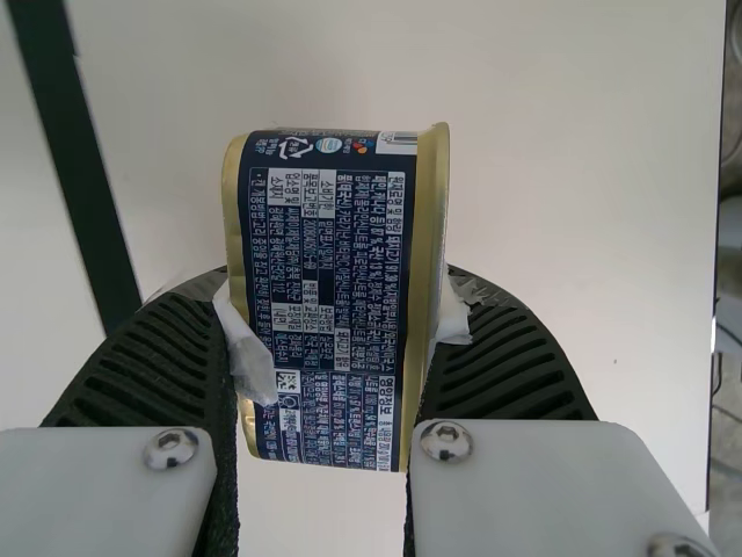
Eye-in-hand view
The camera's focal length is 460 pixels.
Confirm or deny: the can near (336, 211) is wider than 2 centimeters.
Yes
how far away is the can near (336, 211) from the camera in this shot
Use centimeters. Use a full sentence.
The can near (336, 211) appears at a camera distance of 9.7 centimeters.
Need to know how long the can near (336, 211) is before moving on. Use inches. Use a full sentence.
The span of the can near (336, 211) along its longest direction is 3.1 inches.
